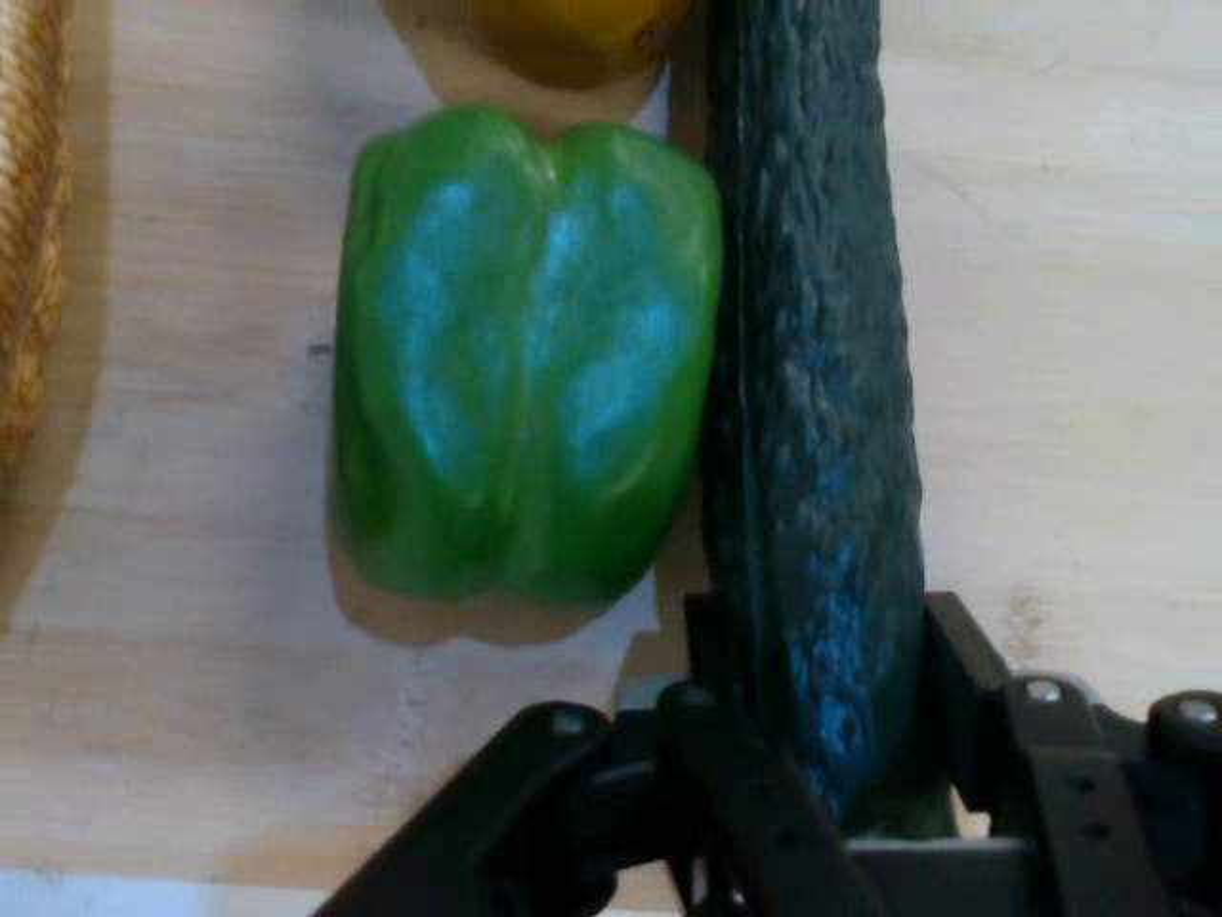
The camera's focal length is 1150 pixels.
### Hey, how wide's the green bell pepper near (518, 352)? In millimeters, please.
Maybe 58 millimeters.

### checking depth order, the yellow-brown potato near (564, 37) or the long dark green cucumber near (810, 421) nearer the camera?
The nearer one is the long dark green cucumber.

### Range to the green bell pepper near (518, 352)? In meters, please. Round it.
Around 0.18 meters.

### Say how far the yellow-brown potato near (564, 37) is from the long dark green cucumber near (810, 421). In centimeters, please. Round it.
Best guess: 10 centimeters.

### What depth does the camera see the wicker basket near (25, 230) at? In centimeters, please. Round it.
Estimated at 18 centimeters.

